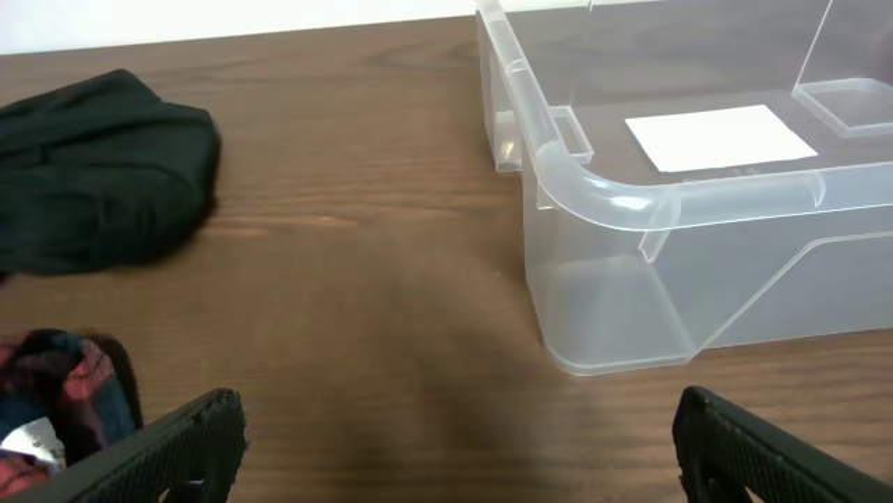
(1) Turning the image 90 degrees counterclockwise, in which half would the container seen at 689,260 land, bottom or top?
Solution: top
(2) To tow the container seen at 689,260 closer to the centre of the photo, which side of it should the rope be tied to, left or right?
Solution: left
